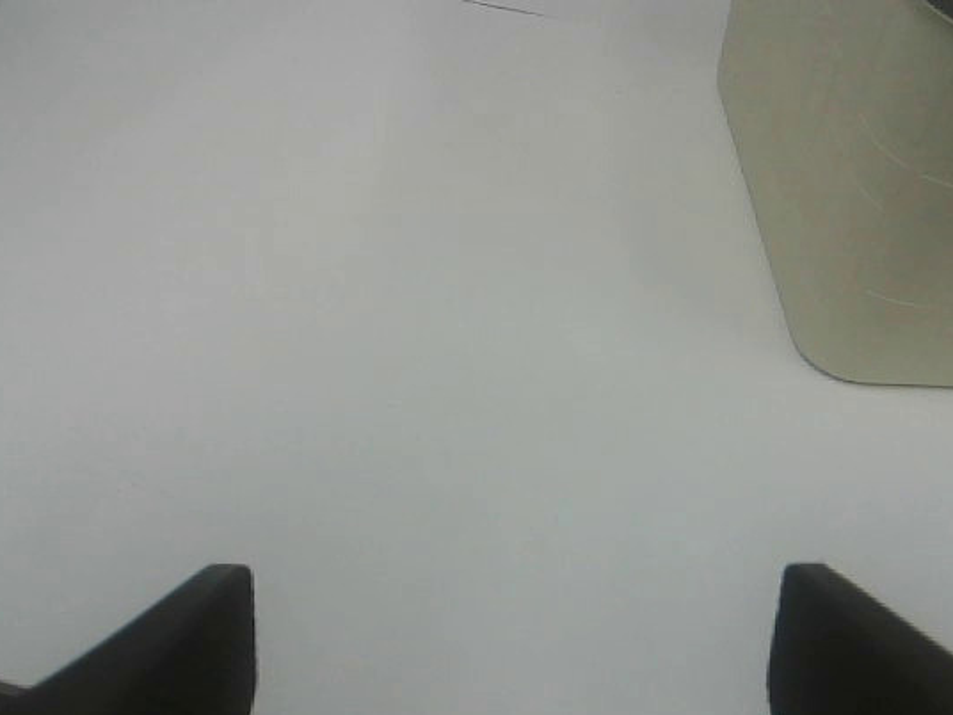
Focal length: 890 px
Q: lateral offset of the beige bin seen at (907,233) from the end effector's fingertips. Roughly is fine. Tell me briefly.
About 0.17 m to the right.
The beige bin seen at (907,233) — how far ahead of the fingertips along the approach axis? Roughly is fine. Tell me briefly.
0.28 m more.
